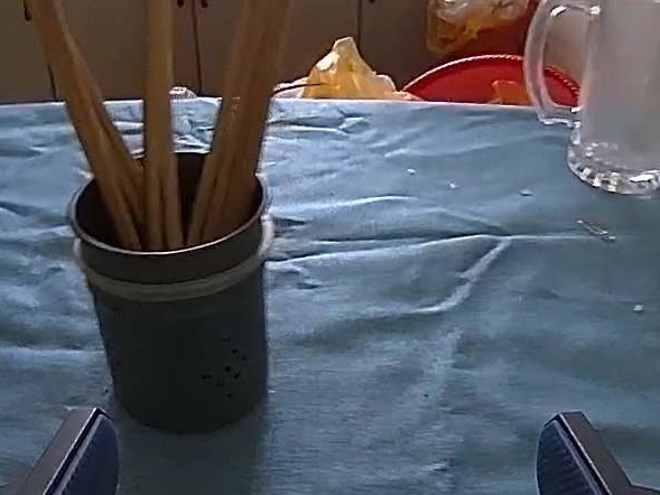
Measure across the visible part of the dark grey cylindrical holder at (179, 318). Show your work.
Actual span ≈ 6.9 cm
Edges: (94, 306), (263, 306)
Span in the image = 263 − 94 = 169 px
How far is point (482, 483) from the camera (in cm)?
27.2
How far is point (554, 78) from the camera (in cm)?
91.3
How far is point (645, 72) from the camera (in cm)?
43.6
